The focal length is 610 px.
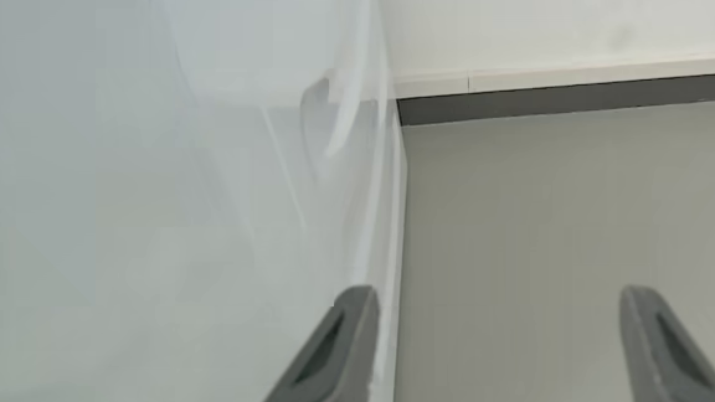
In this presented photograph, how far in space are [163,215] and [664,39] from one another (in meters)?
0.74

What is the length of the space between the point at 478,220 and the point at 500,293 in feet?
0.41

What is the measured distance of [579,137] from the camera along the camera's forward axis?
0.82 meters

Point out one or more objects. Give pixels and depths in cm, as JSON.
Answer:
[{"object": "dark skirting", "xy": [642, 86], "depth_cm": 82.0}]

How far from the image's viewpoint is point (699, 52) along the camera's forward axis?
0.78 metres

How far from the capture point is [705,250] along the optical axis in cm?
62.2

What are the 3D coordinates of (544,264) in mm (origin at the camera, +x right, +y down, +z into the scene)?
(205, 69, 657)

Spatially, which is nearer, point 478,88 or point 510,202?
point 510,202

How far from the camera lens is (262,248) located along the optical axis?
0.884 feet

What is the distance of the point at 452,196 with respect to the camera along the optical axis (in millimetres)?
783

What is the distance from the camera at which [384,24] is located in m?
0.84

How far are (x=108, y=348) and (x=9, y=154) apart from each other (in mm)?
112

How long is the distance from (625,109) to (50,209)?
783 millimetres

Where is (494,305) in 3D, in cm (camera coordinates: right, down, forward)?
(14.2, 11.0, 63.0)

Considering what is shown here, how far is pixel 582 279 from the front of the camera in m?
0.63

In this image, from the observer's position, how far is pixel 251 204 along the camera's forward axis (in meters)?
0.26

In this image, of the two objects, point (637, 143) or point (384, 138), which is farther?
point (637, 143)

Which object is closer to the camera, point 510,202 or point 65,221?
point 65,221
